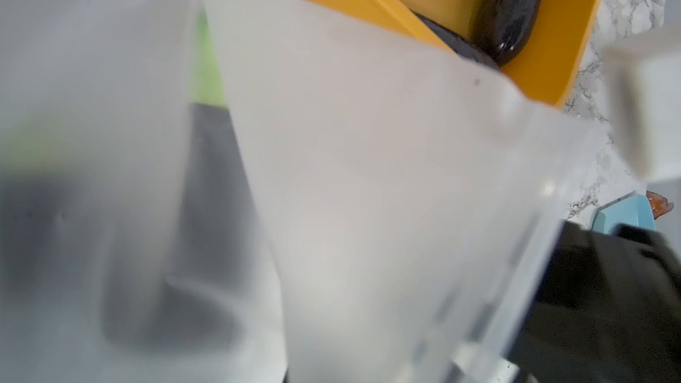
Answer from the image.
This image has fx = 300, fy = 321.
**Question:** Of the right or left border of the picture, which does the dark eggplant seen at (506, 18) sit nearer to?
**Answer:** Right

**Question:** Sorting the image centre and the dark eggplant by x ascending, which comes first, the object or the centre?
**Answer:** The centre

